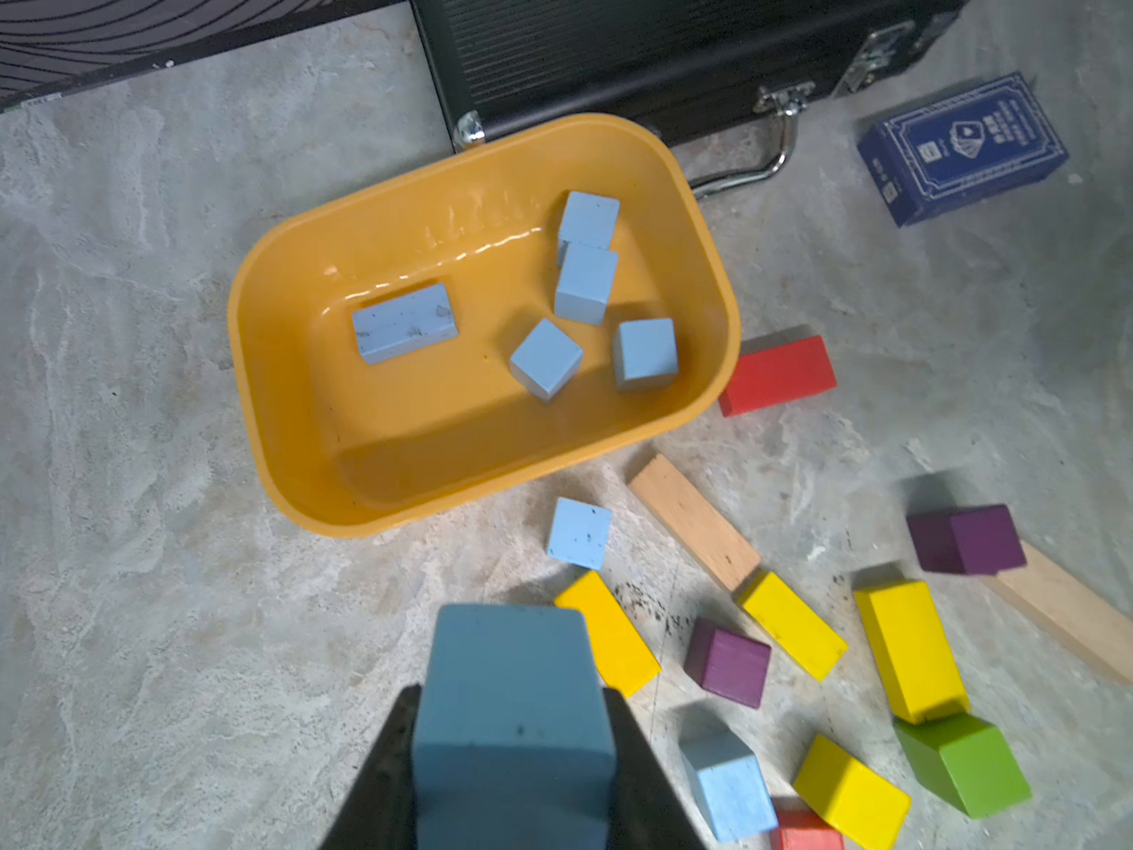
### For a person standing opposite the camera and facing it, which side of the light blue cube @ (x=642, y=341) is the blue block @ (x=406, y=323) on from their point of view, right or left?
right

### Sharing only one half of the picture, right or left, which half would mostly show the yellow tray @ (x=392, y=440)?
left

### If a reach ended at the light blue cube @ (x=642, y=341) instead of the blue block @ (x=406, y=323), which way must the arm go to fix it, left or right?
left

